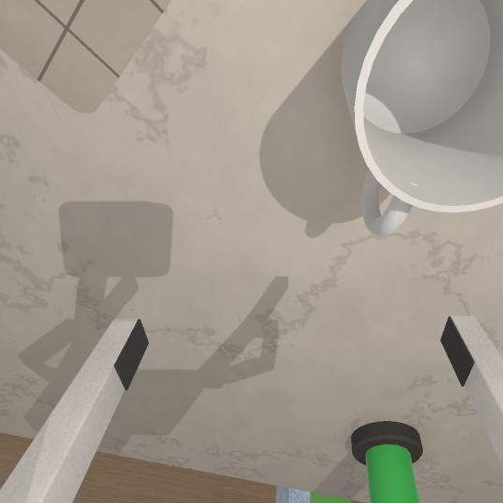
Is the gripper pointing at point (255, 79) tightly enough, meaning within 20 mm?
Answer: no
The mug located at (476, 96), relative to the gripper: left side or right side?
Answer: right
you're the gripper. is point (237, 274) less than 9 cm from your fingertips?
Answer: no
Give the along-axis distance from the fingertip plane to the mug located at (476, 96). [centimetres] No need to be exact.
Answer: approximately 13 cm
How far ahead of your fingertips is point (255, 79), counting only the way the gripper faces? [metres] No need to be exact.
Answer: approximately 0.15 m
